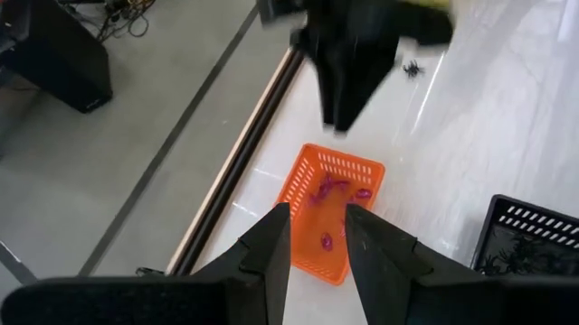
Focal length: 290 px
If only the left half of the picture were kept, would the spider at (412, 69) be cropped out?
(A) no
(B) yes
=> (B)
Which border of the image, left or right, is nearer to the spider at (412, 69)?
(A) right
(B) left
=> (A)
